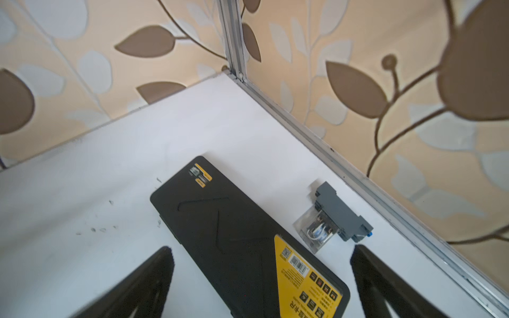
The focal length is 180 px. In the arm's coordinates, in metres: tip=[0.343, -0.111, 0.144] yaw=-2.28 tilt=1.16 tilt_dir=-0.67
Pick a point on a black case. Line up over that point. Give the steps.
Black case: at (225, 231)
Going straight down, the gripper lands at: (268, 285)
Offset right in the picture ~ -0.051 m
Offset up in the picture ~ 0.051 m
Picture right, in the arm's axes = (cos(yaw), sin(yaw)) = (cos(-2.28), sin(-2.28)) = (-0.651, -0.759)
Picture up, in the arm's axes = (-sin(yaw), cos(yaw)) = (0.759, -0.651)
Move = offset right * picture right + offset up * picture up = -0.051 * (-0.651, -0.759) + 0.051 * (0.759, -0.651) = (0.072, 0.006) m
New position = tip + move = (0.343, -0.111) + (0.072, 0.006) = (0.415, -0.105) m
Length of the move = sqrt(0.072**2 + 0.006**2) = 0.072 m
Lined up already (within 0.02 m)? 0.072 >= 0.02, so no
